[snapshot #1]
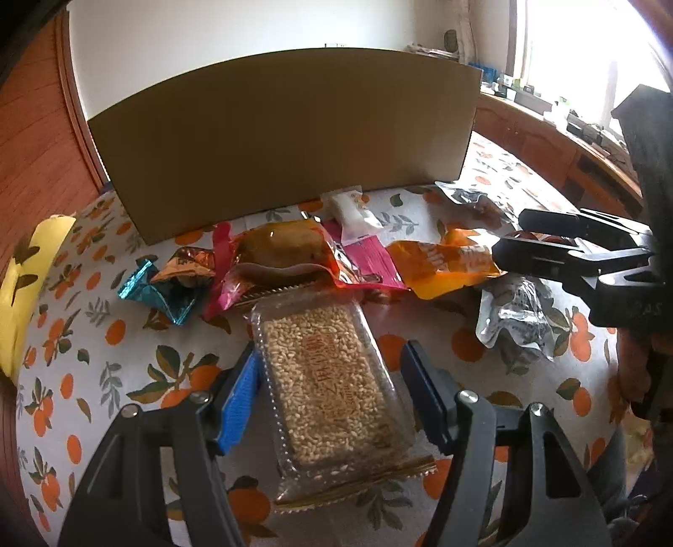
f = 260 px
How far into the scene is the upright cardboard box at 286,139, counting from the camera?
It's 15.4 cm away.

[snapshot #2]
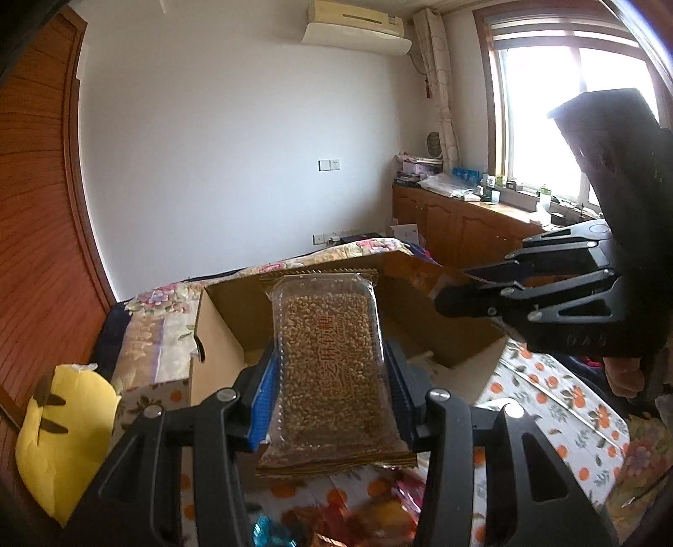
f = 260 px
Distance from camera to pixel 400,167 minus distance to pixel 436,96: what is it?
46.3 cm farther.

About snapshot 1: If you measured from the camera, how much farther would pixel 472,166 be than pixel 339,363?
Around 16.2 cm, I think.

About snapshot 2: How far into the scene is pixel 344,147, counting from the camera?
About 184.4 cm.

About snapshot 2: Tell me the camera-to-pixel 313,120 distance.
It's roughly 166.2 cm from the lens.

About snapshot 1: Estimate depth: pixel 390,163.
I'd say 19.5 cm.

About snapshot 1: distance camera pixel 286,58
I'd say 10.8 cm.

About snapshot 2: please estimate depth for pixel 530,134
Close to 124.1 cm.

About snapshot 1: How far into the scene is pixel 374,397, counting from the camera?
Approximately 9.2 cm.

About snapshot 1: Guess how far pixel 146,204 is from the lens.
14.9 cm or so.

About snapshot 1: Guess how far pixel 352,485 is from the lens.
I'd say 7.2 cm.

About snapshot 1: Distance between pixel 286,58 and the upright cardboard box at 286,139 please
Close to 5.8 cm.

